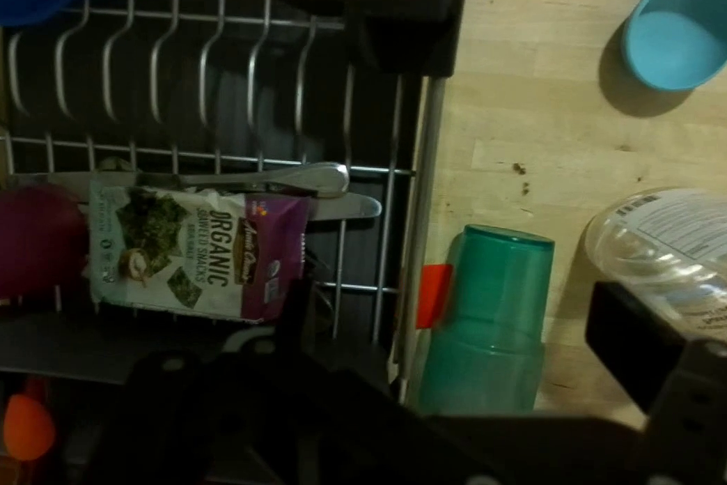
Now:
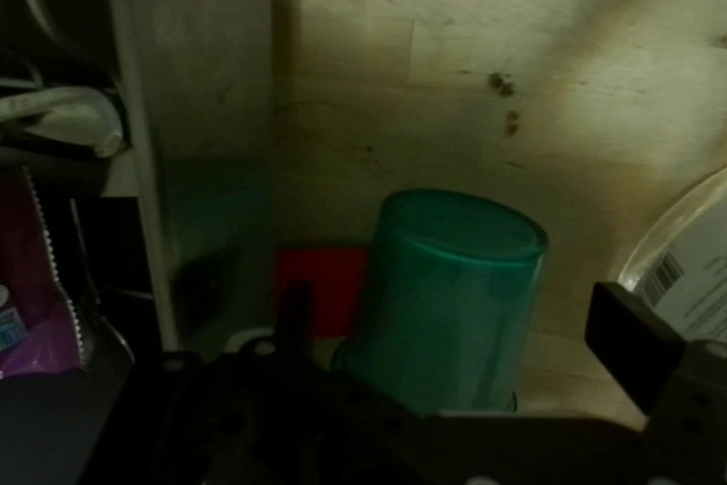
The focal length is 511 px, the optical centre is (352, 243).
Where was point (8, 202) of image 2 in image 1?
[297, 214]
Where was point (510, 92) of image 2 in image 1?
[524, 172]
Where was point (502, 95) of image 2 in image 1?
[520, 174]
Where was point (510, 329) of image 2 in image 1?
[542, 287]
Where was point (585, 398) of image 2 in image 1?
[579, 364]
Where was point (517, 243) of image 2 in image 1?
[540, 241]
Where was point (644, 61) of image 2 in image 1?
[587, 157]
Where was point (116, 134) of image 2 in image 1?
[343, 184]
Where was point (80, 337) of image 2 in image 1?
hidden
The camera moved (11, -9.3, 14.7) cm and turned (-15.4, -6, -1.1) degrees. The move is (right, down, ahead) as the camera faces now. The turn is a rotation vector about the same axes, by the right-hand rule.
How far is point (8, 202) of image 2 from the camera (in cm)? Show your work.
Match in image 1: (297, 214)
Lens distortion: small
With the camera's turn undone = (297, 214) rotated by (15.4, 6, 1.1) degrees = (352, 70)
Disparity in x = 352 − 8 = 344 px
Pixels from centre = 352 − 352 = 0 px
Depth = (focal length × move right − pixels from centre × move ahead) / disparity = (511 × 11 − 0 × 14.7) / 344 = (5621 − 0) / 344 = 5621 / 344 = 16.3 cm
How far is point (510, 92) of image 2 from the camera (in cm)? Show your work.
Match in image 1: (524, 172)
Lens distortion: small
With the camera's turn undone = (524, 172) rotated by (15.4, 6, 1.1) degrees = (606, 20)
Disparity in x = 606 − 510 = 96 px
Pixels from centre = 606 − 352 = 254 px
Depth = (focal length × move right − pixels from centre × move ahead) / disparity = (511 × 11 − 254 × 14.7) / 96 = (5621 − 3733.8) / 96 = 1887.2 / 96 = 19.7 cm
